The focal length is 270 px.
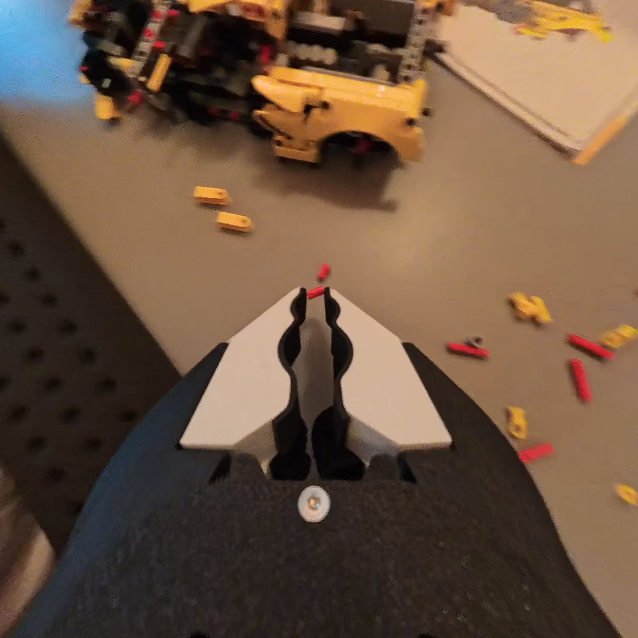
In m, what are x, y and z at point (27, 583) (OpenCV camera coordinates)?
(-0.187, 0.169, 0.172)

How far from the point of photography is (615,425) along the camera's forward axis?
15.6 centimetres

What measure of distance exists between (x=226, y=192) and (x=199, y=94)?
73mm

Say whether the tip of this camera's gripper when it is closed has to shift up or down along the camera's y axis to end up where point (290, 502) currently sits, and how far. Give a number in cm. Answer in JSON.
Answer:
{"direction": "down", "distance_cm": 4.9}

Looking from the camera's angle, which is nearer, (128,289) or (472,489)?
(472,489)

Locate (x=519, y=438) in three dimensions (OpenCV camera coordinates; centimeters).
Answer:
(11.8, 7.0, 15.7)

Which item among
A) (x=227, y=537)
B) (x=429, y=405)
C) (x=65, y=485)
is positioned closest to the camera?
(x=227, y=537)

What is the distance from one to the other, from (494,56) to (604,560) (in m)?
0.333

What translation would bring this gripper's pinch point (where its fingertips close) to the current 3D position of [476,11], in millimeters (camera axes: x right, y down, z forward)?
(122, -222, 54)

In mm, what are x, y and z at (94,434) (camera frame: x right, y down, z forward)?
(-123, 63, 147)

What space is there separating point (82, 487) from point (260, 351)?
142 millimetres

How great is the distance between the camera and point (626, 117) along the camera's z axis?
0.620 ft

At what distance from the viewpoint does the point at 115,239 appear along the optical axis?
0.188m

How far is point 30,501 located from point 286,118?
253mm

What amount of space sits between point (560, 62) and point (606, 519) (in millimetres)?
305

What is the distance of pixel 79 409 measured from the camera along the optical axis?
0.491 feet

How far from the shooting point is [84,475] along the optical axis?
14.4cm

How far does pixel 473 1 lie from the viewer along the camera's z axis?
0.677 feet

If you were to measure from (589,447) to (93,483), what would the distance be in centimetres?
27.7

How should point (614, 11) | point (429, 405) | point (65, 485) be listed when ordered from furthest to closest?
point (614, 11)
point (65, 485)
point (429, 405)

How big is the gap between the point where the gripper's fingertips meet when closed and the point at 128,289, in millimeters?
132

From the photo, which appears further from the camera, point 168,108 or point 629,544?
point 168,108

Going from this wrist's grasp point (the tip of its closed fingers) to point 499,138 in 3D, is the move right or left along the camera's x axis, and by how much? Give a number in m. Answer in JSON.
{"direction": "right", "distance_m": 0.130}

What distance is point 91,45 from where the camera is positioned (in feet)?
0.614

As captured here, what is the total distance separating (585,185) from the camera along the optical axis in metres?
0.183

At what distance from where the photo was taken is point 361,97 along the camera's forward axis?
14.6 cm

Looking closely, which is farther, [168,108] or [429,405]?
[168,108]
